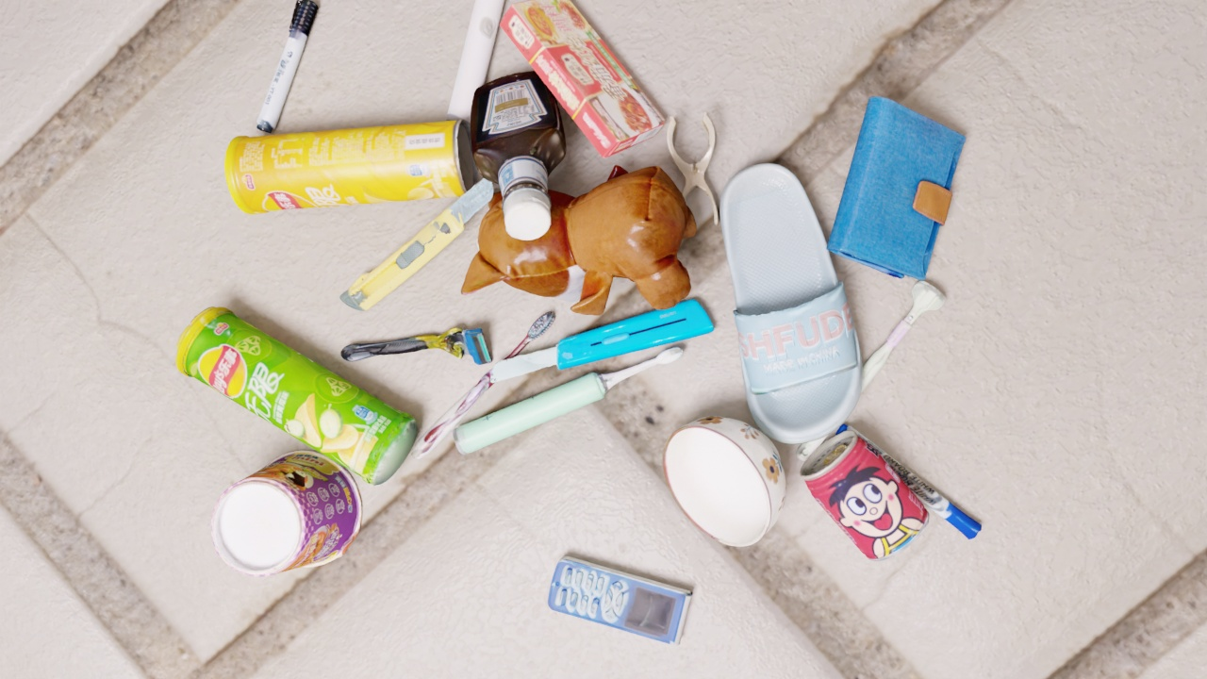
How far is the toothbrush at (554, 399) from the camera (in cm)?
78.3
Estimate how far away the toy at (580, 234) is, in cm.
74.2
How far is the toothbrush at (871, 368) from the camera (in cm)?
76.0
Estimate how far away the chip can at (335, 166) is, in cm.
78.3
